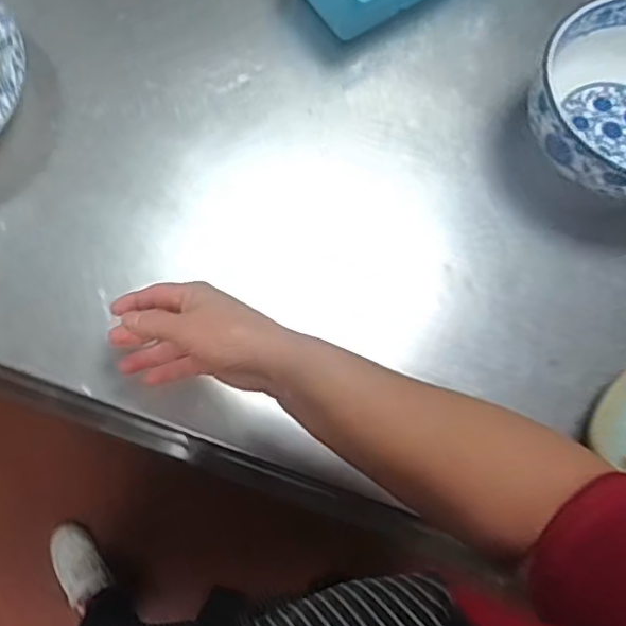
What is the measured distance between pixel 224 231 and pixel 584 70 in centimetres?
34.9

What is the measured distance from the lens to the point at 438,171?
0.617m

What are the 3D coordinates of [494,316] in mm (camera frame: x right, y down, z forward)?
(132, 0, 589)

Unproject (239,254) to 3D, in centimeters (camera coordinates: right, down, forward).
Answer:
(-7.0, -5.3, 56.5)

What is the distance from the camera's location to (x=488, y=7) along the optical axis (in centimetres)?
68.5

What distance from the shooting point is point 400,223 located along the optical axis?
1.956 feet

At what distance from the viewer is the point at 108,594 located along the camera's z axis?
3.418ft

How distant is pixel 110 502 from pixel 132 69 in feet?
3.518

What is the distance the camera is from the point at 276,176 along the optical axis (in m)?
0.589

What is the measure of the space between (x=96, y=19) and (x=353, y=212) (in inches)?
12.08

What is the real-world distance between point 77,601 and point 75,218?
2.658 ft

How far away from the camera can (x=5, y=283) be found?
51.1 cm

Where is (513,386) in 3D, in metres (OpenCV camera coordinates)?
(0.140, 0.054, 0.574)

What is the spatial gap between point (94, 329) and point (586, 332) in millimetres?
394

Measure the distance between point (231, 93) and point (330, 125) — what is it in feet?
0.309

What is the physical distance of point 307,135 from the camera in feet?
1.979

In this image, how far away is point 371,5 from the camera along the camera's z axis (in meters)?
0.575

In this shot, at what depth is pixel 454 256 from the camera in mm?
593
